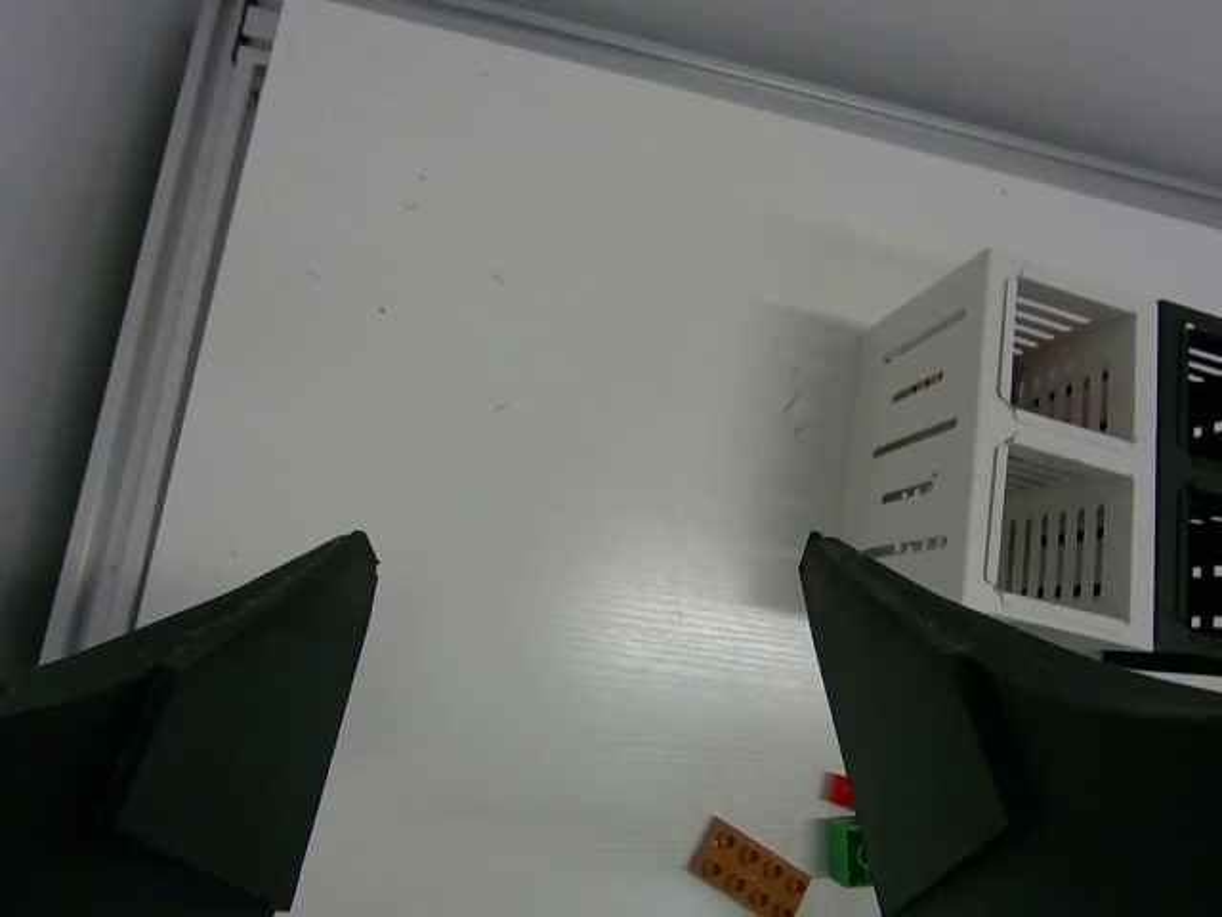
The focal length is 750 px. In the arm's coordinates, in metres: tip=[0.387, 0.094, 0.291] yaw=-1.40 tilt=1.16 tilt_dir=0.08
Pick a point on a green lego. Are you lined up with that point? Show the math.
Green lego: at (846, 849)
Going straight down, the gripper lands at: (495, 629)
Error right in the image ≈ 0.198 m
Error up in the image ≈ -0.119 m
Image right, in the arm's axes = (cos(yaw), sin(yaw)) = (cos(-1.40), sin(-1.40)) = (0.170, -0.985)
Image up, in the arm's axes = (-sin(yaw), cos(yaw)) = (0.985, 0.170)
Move = error right * image right + error up * image up = 0.198 * (0.170, -0.985) + (-0.119) * (0.985, 0.170) = (-0.084, -0.215) m
Target = tip + move = (0.387, 0.094) + (-0.084, -0.215) = (0.303, -0.121) m
Length of the move = sqrt((-0.084)^2 + (-0.215)^2) = 0.231 m
Lined up (within 0.02 m)? 0.231 >= 0.02, so no
